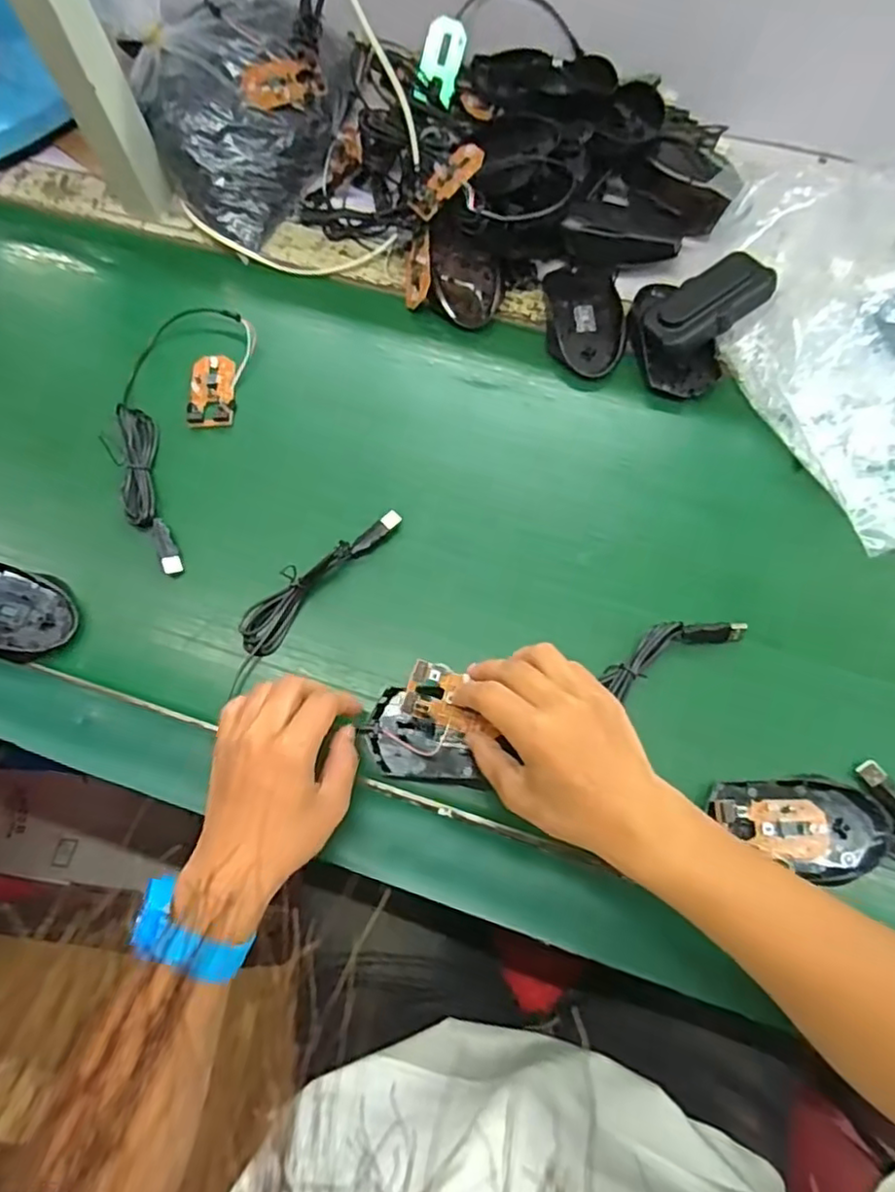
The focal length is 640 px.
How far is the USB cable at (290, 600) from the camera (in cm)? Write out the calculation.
Opposite edges: (401, 518), (228, 696)
Physical size ≈ 18.3 cm
Size in pixels = √((401 - 228)² + (696 - 518)²) = 248 px
Depth = focal length · physical size / size in pixels = 640 · 18.3 / 248 = 47.2 cm
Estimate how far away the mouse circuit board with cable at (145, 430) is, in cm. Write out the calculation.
Opposite edges: (246, 319), (162, 571)
Physical size ≈ 21.6 cm
Size in pixels = √((246 - 162)² + (571 - 319)²) = 266 px
Depth = focal length · physical size / size in pixels = 640 · 21.6 / 266 = 52.0 cm
